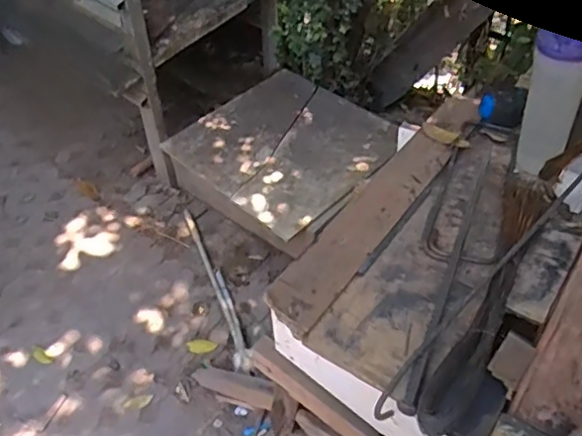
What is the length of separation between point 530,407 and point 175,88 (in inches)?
77.45

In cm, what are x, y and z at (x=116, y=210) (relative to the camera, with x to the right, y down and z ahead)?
(-58.3, -2.5, 190.8)

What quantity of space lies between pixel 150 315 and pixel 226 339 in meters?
0.24

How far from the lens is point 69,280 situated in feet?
5.71

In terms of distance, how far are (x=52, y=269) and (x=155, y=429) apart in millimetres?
642

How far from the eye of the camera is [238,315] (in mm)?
1615

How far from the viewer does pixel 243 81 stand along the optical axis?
237.4 centimetres

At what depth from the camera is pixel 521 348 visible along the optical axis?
65.5cm

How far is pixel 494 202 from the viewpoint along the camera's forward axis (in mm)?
884

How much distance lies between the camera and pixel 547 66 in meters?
0.83

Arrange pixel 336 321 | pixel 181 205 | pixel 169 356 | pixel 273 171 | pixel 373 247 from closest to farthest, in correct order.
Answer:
pixel 336 321
pixel 373 247
pixel 169 356
pixel 273 171
pixel 181 205

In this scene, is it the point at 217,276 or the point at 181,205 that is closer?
the point at 217,276

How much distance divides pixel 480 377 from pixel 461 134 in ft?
1.60

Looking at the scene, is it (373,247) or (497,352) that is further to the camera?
(373,247)

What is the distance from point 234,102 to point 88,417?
107.4 cm

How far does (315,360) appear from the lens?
0.79m

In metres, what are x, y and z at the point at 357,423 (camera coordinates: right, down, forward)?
(0.091, 0.281, 0.780)

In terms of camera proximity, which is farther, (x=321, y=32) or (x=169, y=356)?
(x=321, y=32)

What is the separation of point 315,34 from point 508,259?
125.3cm

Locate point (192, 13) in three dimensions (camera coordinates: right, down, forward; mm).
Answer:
(-300, -623, 1741)

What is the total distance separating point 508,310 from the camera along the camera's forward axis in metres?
0.74

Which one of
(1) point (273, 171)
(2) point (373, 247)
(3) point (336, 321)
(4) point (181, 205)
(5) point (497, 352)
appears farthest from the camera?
(4) point (181, 205)

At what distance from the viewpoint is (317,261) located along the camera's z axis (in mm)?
800
